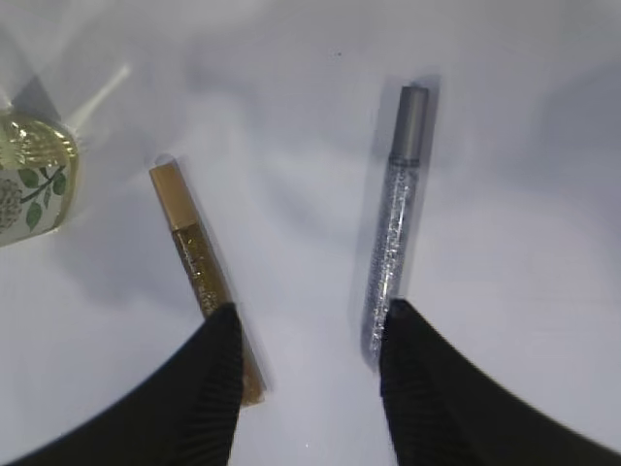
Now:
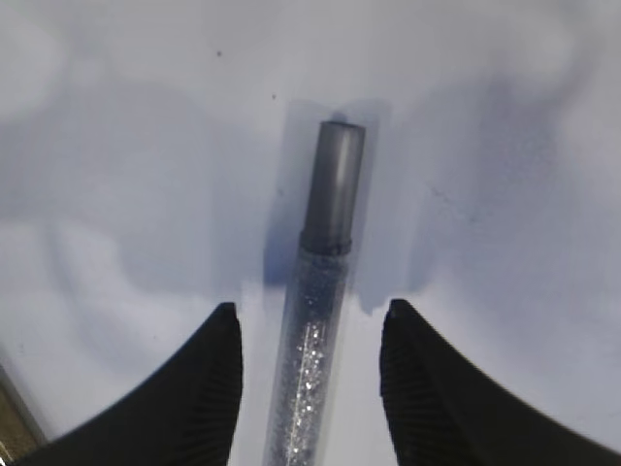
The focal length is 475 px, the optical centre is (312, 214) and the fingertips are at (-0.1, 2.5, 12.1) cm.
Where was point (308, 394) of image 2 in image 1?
[395, 223]
